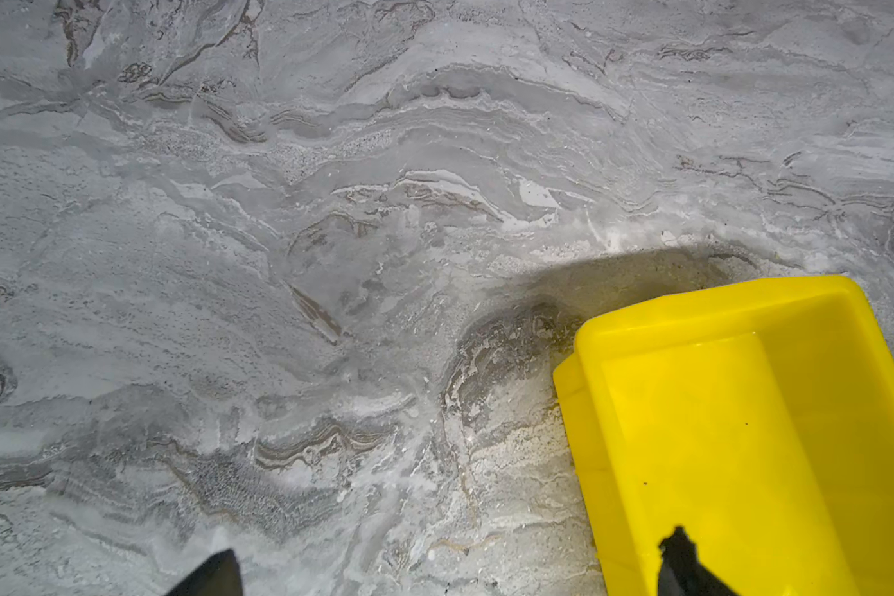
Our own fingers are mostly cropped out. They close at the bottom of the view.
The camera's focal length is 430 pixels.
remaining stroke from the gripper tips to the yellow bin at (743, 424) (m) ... 0.179
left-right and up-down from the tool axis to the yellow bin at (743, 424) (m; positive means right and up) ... (0.198, -0.095)
